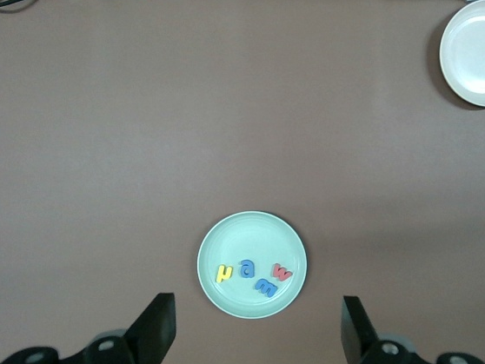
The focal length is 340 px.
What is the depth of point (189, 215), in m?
0.632
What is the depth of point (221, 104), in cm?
62.7
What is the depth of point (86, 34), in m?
0.612
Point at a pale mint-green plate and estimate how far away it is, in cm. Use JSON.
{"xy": [261, 238], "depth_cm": 63.5}
